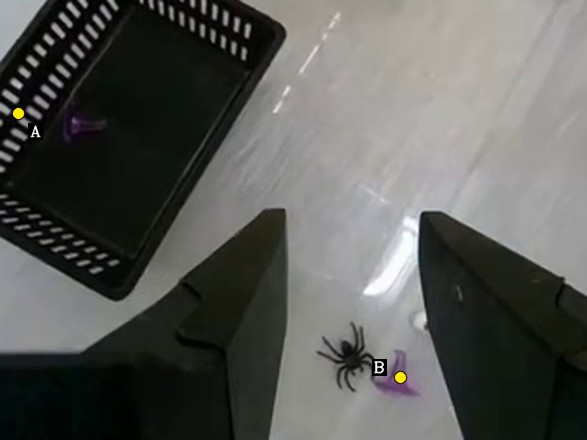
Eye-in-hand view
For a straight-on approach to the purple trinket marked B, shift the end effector 41 millimeters to the right and 171 millimeters down.
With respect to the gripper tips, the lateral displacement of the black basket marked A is 158 millimeters to the left.
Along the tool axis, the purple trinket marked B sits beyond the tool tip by 148 millimeters.
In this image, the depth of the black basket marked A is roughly 294 millimeters.
